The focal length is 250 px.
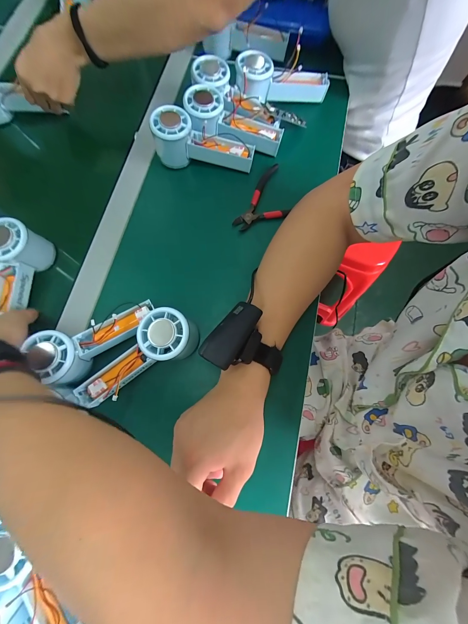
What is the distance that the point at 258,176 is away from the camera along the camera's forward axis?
1.312ft

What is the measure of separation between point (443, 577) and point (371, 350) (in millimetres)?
379

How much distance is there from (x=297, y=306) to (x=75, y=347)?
0.260m

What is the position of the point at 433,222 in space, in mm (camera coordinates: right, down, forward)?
(186, -83, 228)

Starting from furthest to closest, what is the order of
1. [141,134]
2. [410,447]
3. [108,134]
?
[108,134] > [141,134] > [410,447]

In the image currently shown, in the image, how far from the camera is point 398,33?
0.335m

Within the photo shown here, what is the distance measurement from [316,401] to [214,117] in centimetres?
48.1

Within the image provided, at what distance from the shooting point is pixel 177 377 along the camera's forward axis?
31.0 centimetres

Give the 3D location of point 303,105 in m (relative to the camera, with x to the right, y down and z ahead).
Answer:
(0.121, -0.359, 0.428)

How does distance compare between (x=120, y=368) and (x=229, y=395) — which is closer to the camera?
(x=229, y=395)

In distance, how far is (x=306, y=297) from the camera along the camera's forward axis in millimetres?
290

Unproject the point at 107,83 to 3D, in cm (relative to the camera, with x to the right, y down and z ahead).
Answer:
(-18.8, -34.1, 36.6)

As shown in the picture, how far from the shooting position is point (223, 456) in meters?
0.223

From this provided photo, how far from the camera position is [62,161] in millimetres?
508

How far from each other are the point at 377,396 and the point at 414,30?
0.491 meters

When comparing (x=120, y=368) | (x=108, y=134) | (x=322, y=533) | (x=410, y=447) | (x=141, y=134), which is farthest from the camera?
(x=108, y=134)

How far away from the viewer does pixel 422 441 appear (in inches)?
9.19

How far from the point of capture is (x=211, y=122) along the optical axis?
1.187 feet

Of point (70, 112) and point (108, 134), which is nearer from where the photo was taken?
point (70, 112)

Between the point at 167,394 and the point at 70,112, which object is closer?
the point at 167,394

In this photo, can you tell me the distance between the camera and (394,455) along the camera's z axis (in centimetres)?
22.1

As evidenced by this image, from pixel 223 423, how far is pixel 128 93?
0.499 metres

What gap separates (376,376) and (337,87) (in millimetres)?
511
